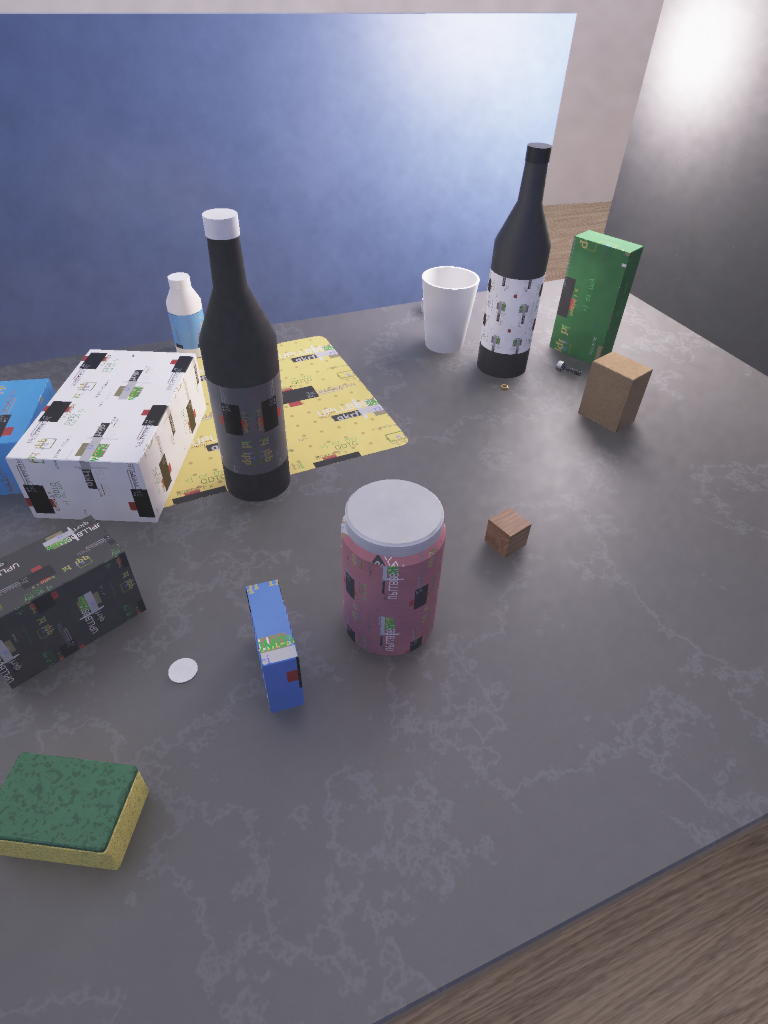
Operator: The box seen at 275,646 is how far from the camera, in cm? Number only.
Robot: 48.1
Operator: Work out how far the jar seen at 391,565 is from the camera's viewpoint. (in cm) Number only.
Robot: 47.3
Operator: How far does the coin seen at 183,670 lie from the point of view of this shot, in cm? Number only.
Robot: 54.2
